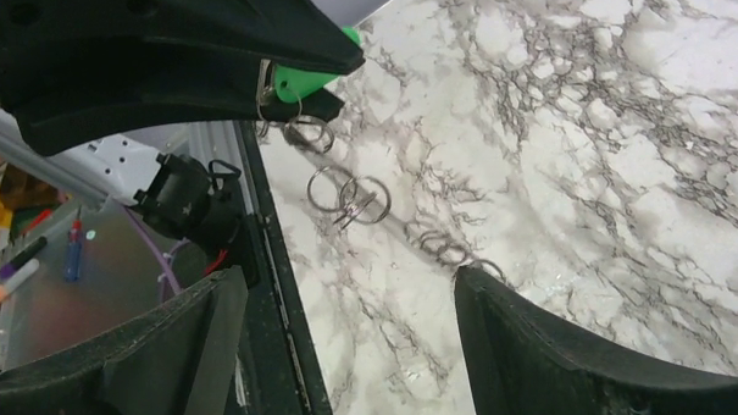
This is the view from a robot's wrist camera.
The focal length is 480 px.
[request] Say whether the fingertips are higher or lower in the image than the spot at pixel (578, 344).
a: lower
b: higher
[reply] b
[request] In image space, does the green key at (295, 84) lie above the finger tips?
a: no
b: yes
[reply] b
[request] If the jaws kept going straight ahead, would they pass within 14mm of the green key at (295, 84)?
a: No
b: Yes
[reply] a
